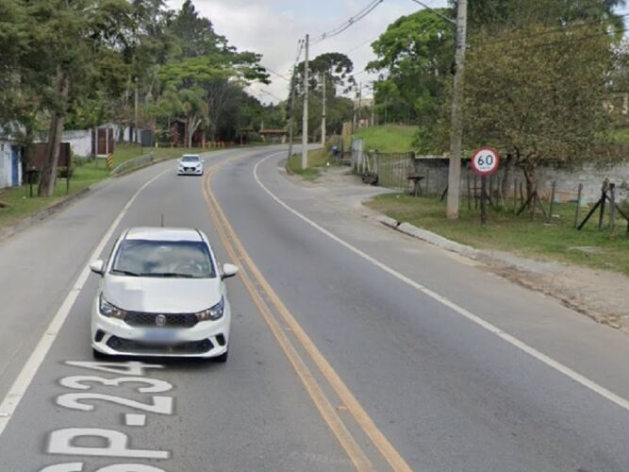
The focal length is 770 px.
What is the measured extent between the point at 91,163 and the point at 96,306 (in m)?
56.1

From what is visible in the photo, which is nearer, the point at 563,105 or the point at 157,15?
the point at 563,105

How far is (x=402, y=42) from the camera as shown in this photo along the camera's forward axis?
219 ft

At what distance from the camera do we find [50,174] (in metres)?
34.2

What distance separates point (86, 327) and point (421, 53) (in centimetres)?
6045

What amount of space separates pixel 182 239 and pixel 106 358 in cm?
205

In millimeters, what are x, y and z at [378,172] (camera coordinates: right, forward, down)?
(3762, 45356, -3740)

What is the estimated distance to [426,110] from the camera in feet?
153

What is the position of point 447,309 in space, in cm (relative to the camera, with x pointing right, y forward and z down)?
(205, 1197, 113)

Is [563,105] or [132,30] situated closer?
[563,105]

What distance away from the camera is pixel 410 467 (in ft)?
18.5

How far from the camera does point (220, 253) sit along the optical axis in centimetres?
1693

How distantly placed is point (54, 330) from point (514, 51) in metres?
18.4

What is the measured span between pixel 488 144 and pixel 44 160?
828 inches

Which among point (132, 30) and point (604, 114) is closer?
point (604, 114)

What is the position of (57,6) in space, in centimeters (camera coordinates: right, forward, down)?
(-879, 2602, -784)

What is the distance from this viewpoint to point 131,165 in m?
57.8

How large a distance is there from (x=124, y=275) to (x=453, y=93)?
18.4m

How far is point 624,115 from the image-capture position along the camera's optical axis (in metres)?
26.0

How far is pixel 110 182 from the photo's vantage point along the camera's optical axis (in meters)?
44.1

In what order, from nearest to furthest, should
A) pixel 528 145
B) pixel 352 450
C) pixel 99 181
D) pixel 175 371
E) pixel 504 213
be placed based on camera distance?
pixel 352 450, pixel 175 371, pixel 528 145, pixel 504 213, pixel 99 181

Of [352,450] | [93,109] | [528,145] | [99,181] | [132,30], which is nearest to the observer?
[352,450]

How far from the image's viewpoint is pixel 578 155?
23.7 meters
